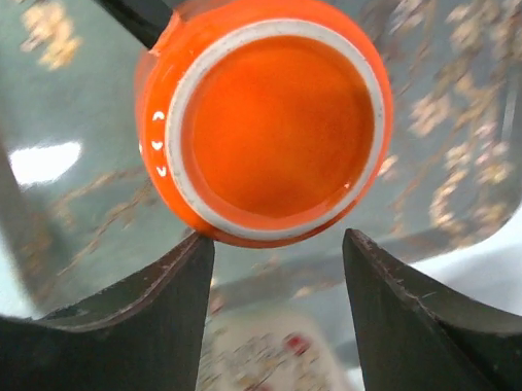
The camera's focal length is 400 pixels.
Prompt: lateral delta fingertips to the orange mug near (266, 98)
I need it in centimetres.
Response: Left: 0.3 cm

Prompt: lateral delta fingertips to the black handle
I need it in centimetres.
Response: Left: 3.8 cm

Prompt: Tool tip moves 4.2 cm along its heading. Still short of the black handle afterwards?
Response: No

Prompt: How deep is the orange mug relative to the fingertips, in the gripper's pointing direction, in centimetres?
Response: Roughly 1.8 cm

